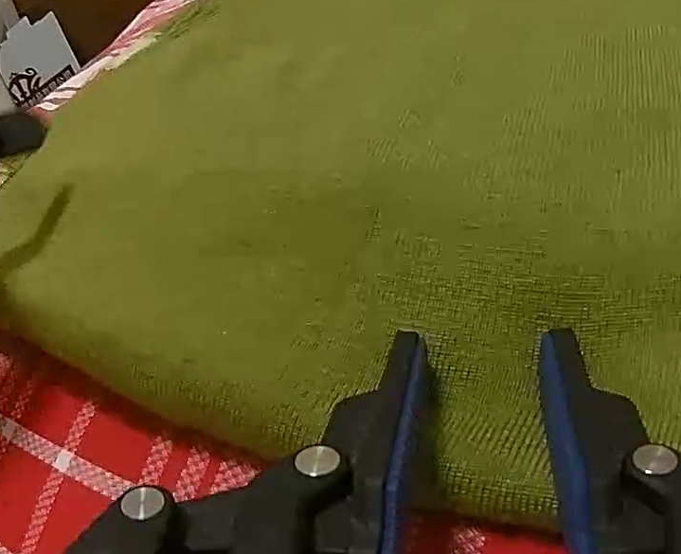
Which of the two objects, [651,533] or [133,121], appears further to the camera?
[133,121]

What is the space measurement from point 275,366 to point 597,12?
171mm

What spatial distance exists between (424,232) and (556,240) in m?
0.032

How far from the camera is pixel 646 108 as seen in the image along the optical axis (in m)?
0.139

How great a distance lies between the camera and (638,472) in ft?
0.224

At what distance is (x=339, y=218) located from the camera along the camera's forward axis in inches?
6.01

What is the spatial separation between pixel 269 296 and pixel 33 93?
73.26 inches

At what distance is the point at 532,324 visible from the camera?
11.5 centimetres

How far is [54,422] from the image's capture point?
0.557ft

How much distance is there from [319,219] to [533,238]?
0.187ft

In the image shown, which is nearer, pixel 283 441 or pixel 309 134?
pixel 283 441

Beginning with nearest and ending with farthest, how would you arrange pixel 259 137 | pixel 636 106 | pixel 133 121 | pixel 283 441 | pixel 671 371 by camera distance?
pixel 671 371, pixel 283 441, pixel 636 106, pixel 259 137, pixel 133 121

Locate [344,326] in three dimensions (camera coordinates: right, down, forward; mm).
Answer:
(1, 11, 130)

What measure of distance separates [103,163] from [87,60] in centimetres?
165.0

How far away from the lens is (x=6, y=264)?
196 mm

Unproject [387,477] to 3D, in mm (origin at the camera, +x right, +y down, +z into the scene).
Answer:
(6, 28, 78)

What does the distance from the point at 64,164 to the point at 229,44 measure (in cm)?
10.5

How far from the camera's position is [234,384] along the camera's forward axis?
131 mm

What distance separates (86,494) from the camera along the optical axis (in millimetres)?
146

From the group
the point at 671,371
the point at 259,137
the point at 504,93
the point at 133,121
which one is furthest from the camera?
the point at 133,121

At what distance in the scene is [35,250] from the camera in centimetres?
19.7

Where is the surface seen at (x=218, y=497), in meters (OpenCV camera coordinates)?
(-0.019, 0.032, 0.080)
